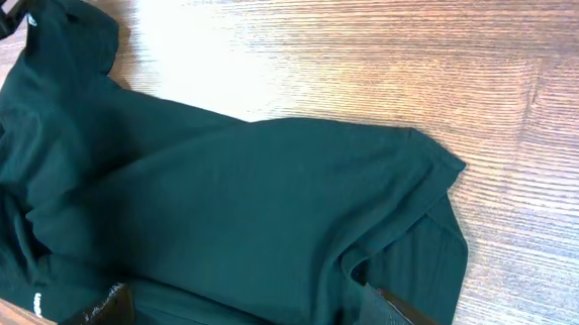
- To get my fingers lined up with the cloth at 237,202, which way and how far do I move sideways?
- left: 17 millimeters
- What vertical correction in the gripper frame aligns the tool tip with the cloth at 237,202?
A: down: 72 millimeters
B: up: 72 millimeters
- A
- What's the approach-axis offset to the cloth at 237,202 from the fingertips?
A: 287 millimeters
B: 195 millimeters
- B
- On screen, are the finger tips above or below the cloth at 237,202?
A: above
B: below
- B
